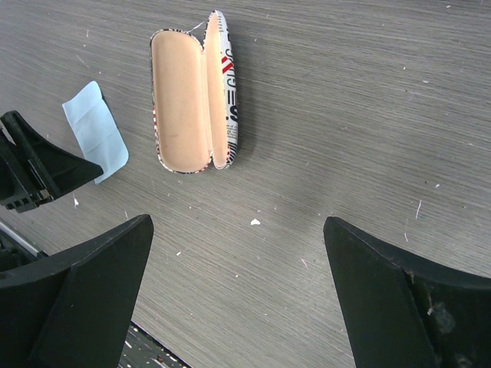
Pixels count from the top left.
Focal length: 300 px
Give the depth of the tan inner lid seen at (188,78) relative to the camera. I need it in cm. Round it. approx. 33 cm
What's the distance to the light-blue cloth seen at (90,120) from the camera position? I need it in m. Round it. approx. 0.42 m
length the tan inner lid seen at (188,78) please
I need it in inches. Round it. approx. 6 in
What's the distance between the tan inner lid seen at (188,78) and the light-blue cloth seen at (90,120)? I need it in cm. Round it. approx. 18 cm
